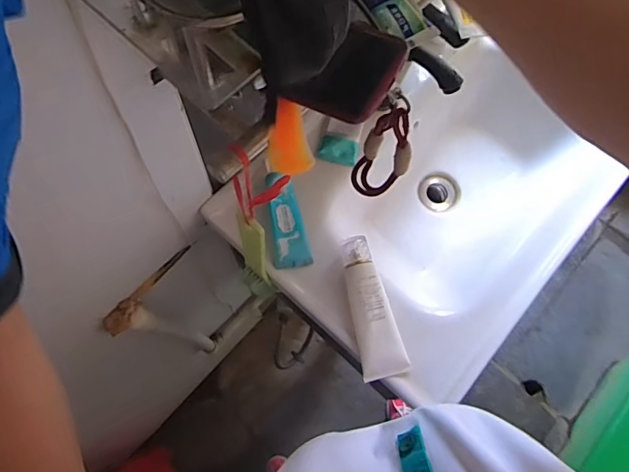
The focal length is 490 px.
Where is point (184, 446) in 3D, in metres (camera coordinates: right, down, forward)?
(-0.338, 0.545, 1.268)

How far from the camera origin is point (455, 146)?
79.6 centimetres

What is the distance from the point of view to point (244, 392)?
1370 millimetres

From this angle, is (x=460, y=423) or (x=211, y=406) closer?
(x=460, y=423)

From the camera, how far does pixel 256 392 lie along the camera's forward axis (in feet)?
4.527

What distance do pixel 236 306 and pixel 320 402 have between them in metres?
0.468

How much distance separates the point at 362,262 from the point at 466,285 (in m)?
0.166

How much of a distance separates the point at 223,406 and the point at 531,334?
2.990 feet

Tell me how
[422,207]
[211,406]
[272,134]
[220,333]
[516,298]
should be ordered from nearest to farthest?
[272,134], [516,298], [422,207], [220,333], [211,406]

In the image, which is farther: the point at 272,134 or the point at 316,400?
the point at 316,400

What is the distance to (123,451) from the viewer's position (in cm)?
118.3

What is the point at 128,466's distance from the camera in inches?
46.61

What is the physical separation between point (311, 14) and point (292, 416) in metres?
1.308

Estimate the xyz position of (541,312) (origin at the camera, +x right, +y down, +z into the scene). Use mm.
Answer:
(671, 224, 1444)

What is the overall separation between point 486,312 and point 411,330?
96 millimetres

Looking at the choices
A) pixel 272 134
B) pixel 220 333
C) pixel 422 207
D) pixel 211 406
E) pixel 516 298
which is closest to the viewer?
pixel 272 134

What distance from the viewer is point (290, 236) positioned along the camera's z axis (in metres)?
0.618

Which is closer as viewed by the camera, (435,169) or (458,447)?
(458,447)

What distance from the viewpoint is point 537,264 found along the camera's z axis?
2.115 ft

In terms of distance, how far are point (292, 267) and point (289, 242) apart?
0.032m

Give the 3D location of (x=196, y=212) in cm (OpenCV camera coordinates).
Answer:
(-15.3, -3.1, 63.5)

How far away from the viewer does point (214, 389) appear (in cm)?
133.6

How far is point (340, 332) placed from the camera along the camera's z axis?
594 mm
